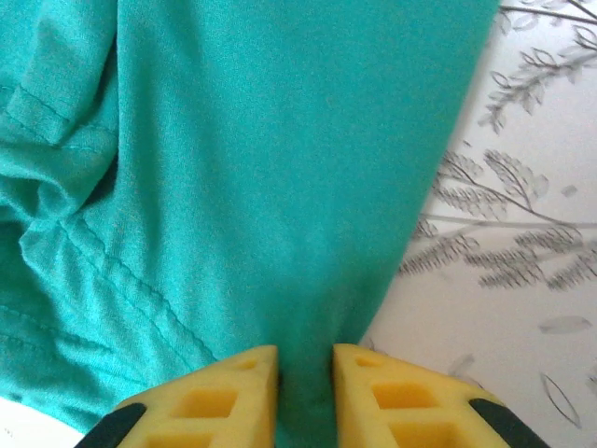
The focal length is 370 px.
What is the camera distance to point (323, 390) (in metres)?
0.099

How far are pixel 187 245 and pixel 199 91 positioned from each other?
0.047 metres

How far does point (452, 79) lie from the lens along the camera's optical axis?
0.317 ft

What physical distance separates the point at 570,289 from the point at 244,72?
0.105 metres

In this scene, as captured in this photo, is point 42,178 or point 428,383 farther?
point 42,178

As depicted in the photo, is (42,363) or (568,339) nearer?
(568,339)

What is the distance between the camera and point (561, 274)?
0.090 metres

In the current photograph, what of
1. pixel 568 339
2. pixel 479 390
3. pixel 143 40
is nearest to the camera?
pixel 479 390

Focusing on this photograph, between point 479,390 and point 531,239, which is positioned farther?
point 531,239

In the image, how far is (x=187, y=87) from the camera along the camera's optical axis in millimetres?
111

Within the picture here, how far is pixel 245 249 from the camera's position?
107 mm

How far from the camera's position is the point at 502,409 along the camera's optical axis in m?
0.060

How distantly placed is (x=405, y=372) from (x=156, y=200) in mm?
85

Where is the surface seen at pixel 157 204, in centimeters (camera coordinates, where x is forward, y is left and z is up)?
(11.2, 4.4, 0.6)

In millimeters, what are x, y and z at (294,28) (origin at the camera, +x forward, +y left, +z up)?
(103, 2, 56)

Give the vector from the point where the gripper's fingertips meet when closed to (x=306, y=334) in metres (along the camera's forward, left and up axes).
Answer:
(0.007, 0.000, 0.005)

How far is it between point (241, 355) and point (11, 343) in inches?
3.44

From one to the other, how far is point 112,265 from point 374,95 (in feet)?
0.308

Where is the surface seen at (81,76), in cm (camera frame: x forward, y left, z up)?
(11.6, 7.1, 4.8)

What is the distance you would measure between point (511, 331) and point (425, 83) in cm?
6.9

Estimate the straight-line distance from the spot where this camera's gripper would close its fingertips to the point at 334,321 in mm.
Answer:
13

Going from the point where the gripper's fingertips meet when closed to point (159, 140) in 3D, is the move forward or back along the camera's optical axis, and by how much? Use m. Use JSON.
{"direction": "forward", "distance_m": 0.019}

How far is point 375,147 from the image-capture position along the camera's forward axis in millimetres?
100

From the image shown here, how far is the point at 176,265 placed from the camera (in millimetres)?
110

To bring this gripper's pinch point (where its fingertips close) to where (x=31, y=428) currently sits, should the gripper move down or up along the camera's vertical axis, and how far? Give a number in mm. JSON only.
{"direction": "down", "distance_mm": 31}

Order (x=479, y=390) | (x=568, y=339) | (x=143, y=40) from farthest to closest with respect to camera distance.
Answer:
1. (x=143, y=40)
2. (x=568, y=339)
3. (x=479, y=390)

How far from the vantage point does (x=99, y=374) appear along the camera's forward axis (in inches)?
4.55
